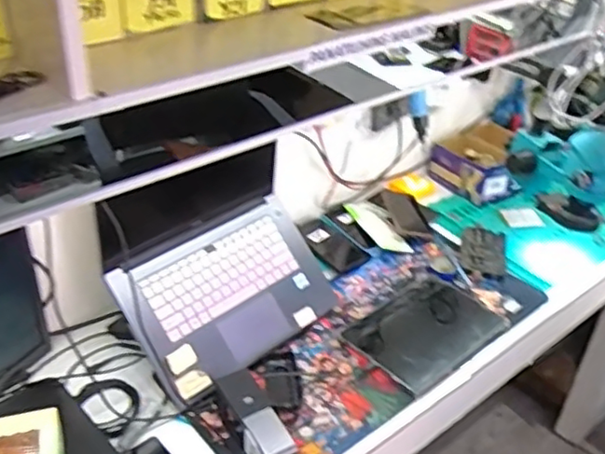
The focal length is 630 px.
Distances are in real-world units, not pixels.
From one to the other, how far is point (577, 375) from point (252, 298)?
1.167 metres

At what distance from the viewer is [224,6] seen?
0.737 meters

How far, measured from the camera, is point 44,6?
0.568m

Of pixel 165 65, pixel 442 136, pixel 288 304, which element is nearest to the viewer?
pixel 165 65

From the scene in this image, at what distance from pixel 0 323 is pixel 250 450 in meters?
0.517

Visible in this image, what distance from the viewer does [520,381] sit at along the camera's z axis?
5.860 feet

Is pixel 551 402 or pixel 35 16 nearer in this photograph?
pixel 35 16

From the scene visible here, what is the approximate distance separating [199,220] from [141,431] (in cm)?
33.2

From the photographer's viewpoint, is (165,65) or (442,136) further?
(442,136)

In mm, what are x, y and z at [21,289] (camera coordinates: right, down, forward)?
(-469, 104, 1037)

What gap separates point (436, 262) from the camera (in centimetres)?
124.3

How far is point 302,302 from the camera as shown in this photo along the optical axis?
1.066 meters

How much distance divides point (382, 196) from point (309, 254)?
38.4cm

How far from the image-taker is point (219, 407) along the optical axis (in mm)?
909

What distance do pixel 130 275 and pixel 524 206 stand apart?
912mm

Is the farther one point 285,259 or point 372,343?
point 372,343

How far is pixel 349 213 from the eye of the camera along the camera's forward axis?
1.357 m

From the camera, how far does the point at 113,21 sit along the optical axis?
2.125 feet

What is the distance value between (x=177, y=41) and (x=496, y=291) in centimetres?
75.2

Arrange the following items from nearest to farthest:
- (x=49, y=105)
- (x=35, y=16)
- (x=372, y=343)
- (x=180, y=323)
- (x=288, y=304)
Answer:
(x=49, y=105) < (x=35, y=16) < (x=180, y=323) < (x=288, y=304) < (x=372, y=343)

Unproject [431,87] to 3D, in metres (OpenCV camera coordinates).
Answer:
(0.282, -0.307, 1.402)

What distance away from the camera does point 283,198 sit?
127.1 centimetres

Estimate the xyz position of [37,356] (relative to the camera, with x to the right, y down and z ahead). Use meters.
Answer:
(-0.401, 0.196, 0.939)
